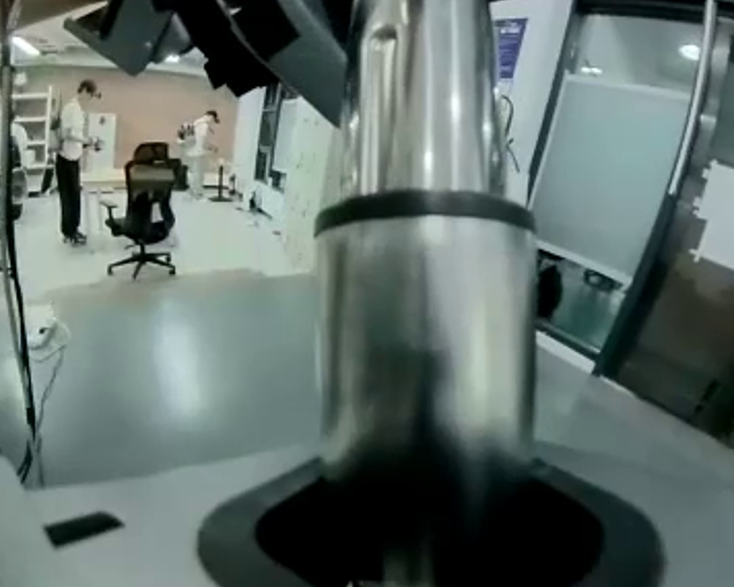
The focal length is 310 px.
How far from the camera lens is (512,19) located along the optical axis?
1511mm

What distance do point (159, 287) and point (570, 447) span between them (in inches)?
104.07

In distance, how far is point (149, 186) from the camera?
223.5 centimetres

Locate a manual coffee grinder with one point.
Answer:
(421,272)

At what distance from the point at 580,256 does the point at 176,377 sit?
2.44 meters

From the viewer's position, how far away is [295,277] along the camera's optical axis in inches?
100.69

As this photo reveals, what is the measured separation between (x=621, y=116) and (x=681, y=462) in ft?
6.93

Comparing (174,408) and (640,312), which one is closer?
(174,408)

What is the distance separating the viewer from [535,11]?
137.7 centimetres

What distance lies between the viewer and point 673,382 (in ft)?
4.37

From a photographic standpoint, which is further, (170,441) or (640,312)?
(640,312)

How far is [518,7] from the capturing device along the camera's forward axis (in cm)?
145.0

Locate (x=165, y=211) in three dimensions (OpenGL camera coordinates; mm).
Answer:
(-1811, 704, -2579)

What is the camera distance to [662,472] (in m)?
0.97

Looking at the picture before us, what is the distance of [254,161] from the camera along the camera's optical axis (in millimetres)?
6279

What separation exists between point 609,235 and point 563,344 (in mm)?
828

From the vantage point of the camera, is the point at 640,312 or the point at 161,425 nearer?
the point at 161,425

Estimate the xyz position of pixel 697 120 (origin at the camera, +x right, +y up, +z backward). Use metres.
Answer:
(1.808, 0.988, -0.979)
